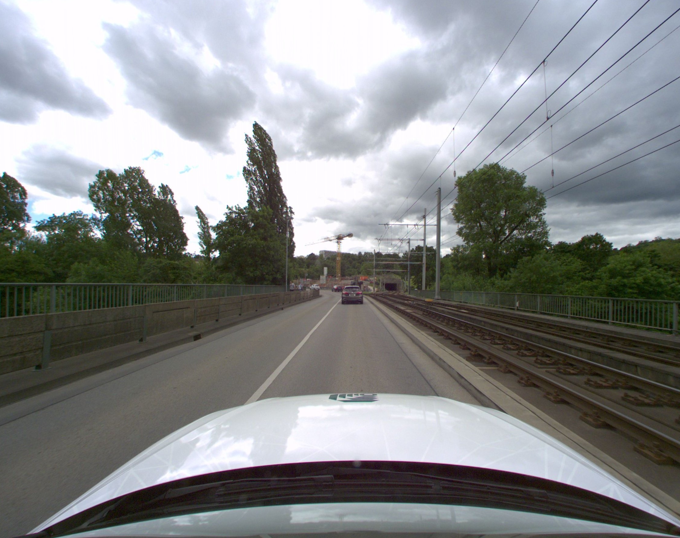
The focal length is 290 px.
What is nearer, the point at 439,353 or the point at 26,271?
the point at 439,353

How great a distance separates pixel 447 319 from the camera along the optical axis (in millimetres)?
12812

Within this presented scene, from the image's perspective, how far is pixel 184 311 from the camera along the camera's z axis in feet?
27.2

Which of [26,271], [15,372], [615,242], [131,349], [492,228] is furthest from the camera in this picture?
[492,228]

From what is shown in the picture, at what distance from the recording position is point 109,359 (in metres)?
5.37

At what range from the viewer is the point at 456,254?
56.7 meters

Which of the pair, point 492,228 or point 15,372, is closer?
point 15,372

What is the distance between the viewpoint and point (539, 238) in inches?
1974

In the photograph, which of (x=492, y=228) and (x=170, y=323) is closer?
(x=170, y=323)

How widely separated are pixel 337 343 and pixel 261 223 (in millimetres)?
27018

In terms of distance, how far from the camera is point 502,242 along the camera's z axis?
5397cm

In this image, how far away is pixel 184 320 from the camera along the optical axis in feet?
27.3

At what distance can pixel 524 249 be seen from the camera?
170 feet

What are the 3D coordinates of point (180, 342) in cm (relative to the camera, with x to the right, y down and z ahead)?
(-404, 184, 752)

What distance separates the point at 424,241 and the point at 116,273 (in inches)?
1801

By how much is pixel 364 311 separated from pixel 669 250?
193 feet

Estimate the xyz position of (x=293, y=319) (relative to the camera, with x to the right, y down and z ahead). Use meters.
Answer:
(-2.04, 2.21, 13.03)

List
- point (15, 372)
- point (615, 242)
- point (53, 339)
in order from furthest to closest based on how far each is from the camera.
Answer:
point (615, 242) → point (53, 339) → point (15, 372)

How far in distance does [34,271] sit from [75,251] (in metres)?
7.58

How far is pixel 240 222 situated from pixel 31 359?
29.5 m

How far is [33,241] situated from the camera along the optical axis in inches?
1766

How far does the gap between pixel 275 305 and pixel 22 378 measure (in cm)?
1452

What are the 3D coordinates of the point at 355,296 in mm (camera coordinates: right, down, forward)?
(1272, 2148, 23090)
